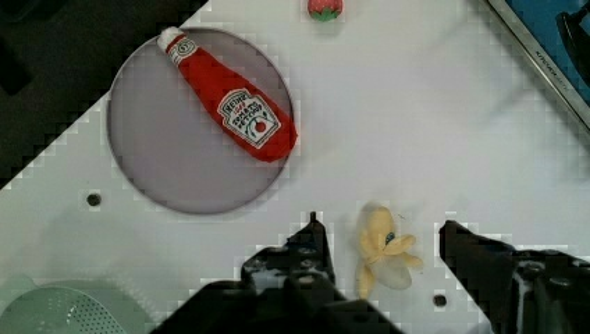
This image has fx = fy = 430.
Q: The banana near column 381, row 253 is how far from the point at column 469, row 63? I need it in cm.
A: 29.4 cm
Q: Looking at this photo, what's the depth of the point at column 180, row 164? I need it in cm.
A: 58.1 cm
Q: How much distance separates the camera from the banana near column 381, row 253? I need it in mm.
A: 575 mm
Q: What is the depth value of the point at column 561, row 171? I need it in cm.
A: 60.9 cm
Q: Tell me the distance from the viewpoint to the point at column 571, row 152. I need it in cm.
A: 61.0 cm
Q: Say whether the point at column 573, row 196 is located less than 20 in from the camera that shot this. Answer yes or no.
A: no
